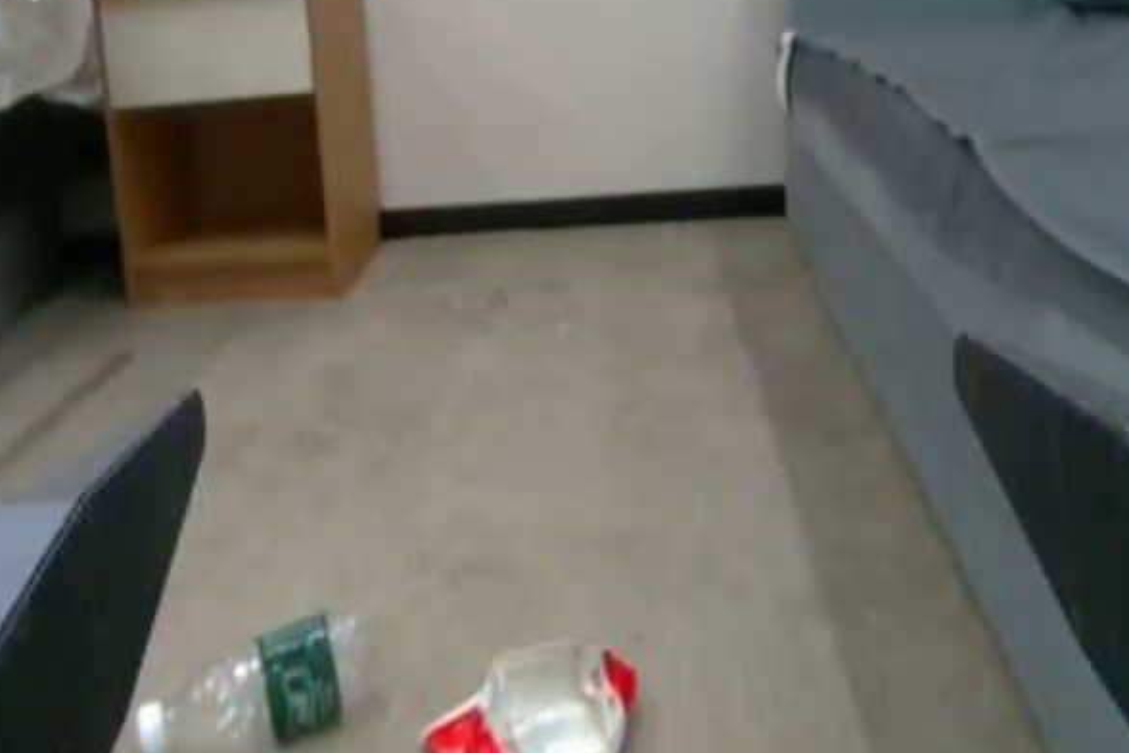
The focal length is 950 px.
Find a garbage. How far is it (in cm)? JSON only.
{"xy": [543, 727], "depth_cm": 66.8}
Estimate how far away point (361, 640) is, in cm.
81.6
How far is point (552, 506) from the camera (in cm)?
98.9
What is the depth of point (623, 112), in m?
1.867
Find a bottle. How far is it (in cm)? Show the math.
Position in the image: (280, 692)
Opposite edges: (137, 739), (369, 655)
Span in the image = √((369 − 137)² + (739 − 655)²) = 247 px
True span ≈ 18.7 cm
Distance from the camera = focal length × true span / span in the image = 950 × 18.7 / 247 = 71.9 cm
